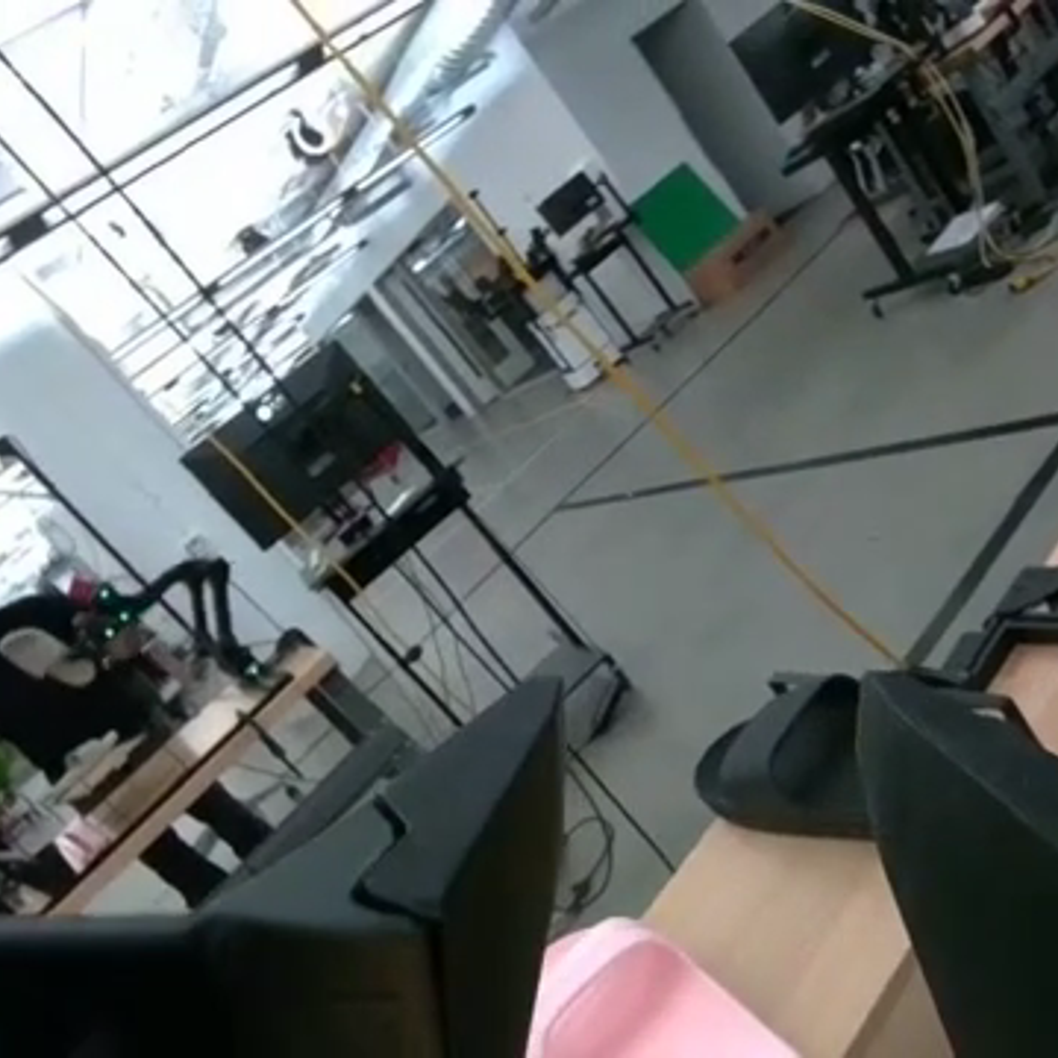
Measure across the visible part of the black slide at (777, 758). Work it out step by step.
Physical size ~ 8.2 cm
Edges: (772, 699), (784, 834)
Size in pixels = sqrt((784 - 772)**2 + (834 - 699)**2) = 136 px
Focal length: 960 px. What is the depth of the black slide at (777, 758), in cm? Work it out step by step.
Distance from the camera = focal length * physical size / size in pixels = 960 * 8.2 / 136 = 57.9 cm
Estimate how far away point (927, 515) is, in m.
2.92
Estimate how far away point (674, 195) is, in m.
6.11
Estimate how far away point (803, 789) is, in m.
0.56
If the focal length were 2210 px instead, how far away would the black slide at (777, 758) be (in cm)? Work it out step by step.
Distance from the camera = focal length * physical size / size in pixels = 2210 * 8.2 / 136 = 133.2 cm
